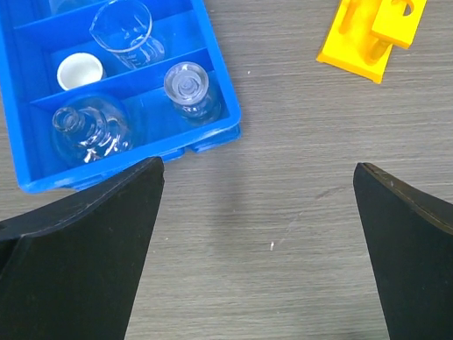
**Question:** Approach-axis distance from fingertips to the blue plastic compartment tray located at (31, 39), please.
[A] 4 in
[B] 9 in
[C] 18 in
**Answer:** B

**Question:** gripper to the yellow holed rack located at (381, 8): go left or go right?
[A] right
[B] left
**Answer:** A

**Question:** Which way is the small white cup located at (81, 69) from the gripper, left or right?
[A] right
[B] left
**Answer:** B

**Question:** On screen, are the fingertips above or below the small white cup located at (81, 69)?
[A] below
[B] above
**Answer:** A

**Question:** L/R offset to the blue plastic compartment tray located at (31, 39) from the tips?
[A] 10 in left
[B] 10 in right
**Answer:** A

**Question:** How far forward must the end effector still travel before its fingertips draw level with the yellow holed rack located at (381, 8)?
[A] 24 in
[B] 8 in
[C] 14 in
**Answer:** B

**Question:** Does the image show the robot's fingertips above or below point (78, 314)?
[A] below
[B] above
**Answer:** B

